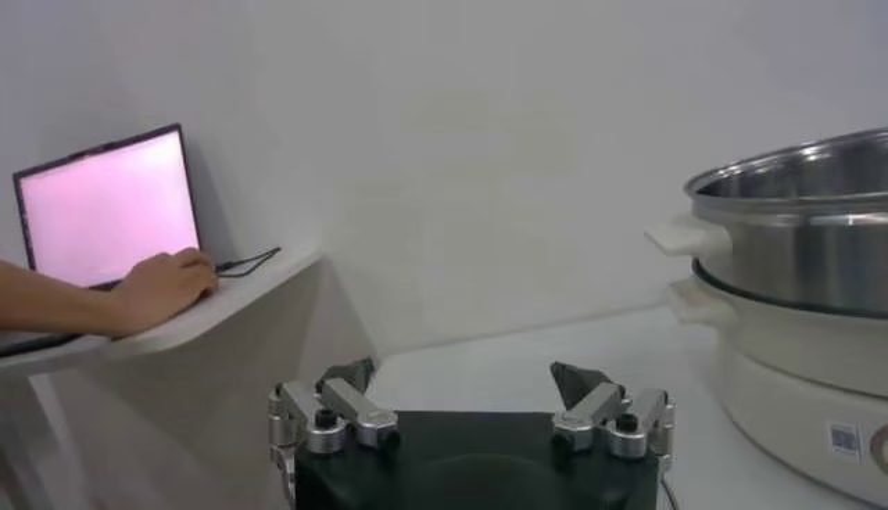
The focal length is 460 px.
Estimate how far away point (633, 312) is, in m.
0.680
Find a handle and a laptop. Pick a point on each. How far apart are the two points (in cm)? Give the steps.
Handle: at (688, 236), depth ≈ 35.4 cm
Laptop: at (106, 204), depth ≈ 76.1 cm
Gap across the image ≈ 76.5 cm
Depth gap = 76.1 - 35.4 = 40.7 cm
Straight-line distance = √(gap across the image² + depth gap²) = √(76.5² + 40.7²) = 86.7 cm
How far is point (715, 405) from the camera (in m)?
0.445
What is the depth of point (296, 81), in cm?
70.1
